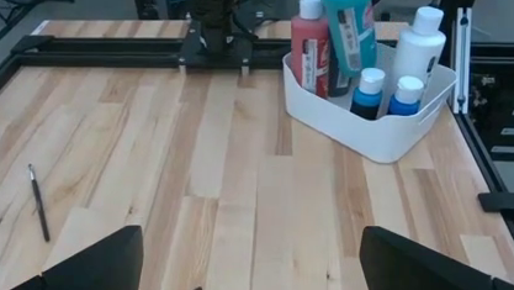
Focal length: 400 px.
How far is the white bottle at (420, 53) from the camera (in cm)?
44.8
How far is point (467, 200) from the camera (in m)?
0.462
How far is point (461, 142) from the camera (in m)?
0.534
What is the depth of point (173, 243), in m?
0.438
